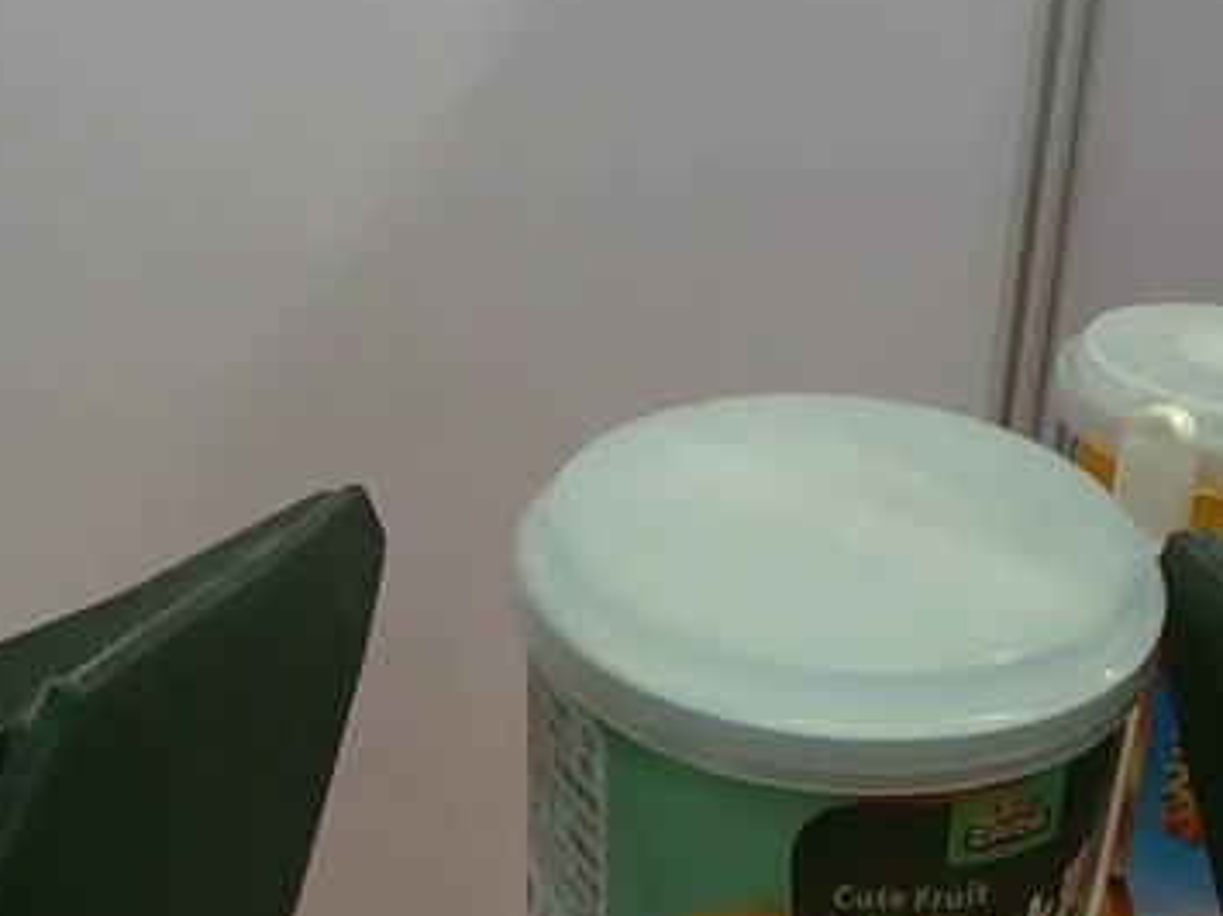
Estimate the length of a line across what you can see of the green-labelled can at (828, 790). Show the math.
Actual span ≈ 6.0 cm
Edge pixels: (528, 790), (1121, 790)
Span in pixels = 1121 - 528 = 593 px
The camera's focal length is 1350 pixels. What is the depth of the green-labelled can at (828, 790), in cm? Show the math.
Distance from the camera = focal length * actual span / span in pixels = 1350 * 6.0 / 593 = 13.7 cm
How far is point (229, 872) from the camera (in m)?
0.113
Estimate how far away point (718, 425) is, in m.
0.161
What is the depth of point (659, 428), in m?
0.158
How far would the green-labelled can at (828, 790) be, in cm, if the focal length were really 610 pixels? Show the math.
Distance from the camera = focal length * actual span / span in pixels = 610 * 6.0 / 593 = 6.2 cm
